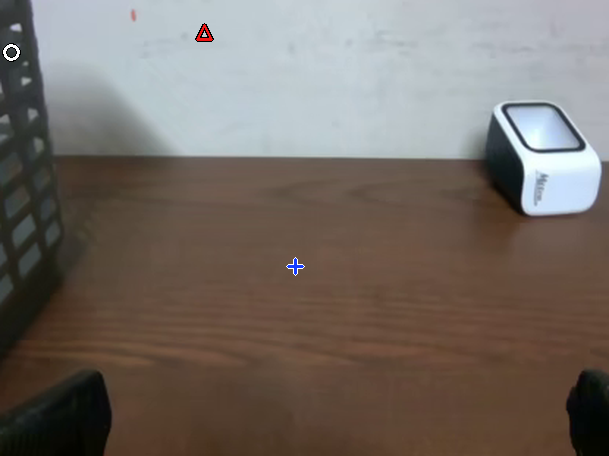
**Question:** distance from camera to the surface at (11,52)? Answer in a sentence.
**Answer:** The photo places the surface at (11,52) at a depth of 0.297 m.

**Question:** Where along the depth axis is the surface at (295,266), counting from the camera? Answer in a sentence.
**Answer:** The camera's distance to the surface at (295,266) comes out to 0.419 m.

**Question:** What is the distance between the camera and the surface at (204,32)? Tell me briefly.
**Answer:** The surface at (204,32) sits 0.554 m from the camera.

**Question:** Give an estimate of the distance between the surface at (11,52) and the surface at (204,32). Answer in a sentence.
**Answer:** Taking depth into account, the surface at (11,52) and the surface at (204,32) are 0.289 m apart.

